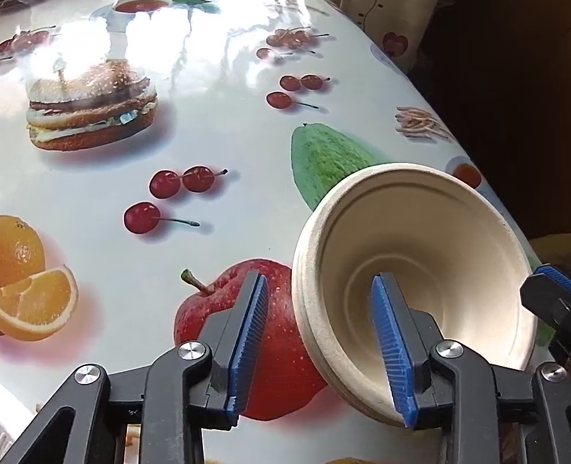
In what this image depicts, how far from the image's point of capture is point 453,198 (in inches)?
7.04

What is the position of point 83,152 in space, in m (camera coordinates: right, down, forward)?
(-0.123, -0.044, 0.187)

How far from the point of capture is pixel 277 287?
193mm

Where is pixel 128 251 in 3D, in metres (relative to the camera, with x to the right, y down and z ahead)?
(-0.082, 0.012, 0.174)

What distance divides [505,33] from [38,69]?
3.192ft

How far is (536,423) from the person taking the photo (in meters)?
0.06

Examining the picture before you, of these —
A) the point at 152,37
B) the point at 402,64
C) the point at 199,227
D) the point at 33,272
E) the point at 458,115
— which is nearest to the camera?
the point at 33,272

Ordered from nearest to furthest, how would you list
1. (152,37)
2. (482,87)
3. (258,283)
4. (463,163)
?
(258,283)
(152,37)
(463,163)
(482,87)

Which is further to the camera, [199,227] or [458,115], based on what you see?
[458,115]

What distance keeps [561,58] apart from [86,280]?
38.12 inches

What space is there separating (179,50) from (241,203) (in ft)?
0.48

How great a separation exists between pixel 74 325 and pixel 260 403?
0.321 ft

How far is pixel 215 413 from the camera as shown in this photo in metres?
0.07

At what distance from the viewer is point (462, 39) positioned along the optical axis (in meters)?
0.79

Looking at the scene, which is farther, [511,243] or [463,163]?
[463,163]

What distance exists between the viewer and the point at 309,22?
31.6 centimetres

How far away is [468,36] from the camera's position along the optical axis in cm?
76.9

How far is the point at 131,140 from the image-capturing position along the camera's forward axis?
0.20 m

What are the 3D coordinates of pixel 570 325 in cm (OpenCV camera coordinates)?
(12.7, 4.8, 12.0)

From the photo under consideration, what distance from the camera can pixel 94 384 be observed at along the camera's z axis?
0.231 feet

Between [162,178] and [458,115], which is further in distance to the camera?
[458,115]

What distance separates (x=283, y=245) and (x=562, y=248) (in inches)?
34.65

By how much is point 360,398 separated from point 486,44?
3.169 ft
